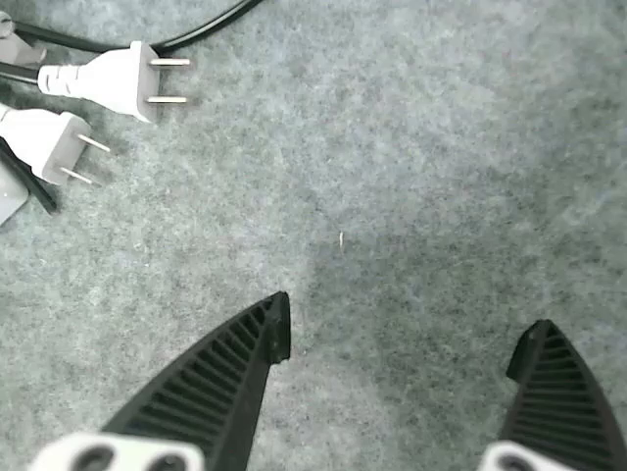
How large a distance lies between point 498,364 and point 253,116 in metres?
0.104

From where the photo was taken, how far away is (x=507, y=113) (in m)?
0.126

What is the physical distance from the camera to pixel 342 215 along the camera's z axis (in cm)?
13.4

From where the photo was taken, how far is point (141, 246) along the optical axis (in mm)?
148

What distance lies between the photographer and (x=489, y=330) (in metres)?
0.124

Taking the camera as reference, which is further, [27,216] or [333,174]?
[27,216]

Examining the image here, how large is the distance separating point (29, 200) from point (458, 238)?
147 mm

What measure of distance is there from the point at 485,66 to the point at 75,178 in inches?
5.45

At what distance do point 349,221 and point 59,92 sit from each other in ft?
0.356

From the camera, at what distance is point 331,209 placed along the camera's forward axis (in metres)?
0.135

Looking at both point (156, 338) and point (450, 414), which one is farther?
point (156, 338)

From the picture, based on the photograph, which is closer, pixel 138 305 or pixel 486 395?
pixel 486 395

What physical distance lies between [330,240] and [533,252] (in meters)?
0.057

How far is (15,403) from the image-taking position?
0.155 m

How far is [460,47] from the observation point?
130 mm

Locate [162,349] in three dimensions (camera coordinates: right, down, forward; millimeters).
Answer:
(-52, 37, 144)

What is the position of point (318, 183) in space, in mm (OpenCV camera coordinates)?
(-1, -16, 136)

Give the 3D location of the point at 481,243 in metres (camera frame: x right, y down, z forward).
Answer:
(0.045, 0.002, 0.125)

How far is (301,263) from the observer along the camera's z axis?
136mm

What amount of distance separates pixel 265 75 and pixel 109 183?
0.065m

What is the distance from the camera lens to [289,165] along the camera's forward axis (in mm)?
138
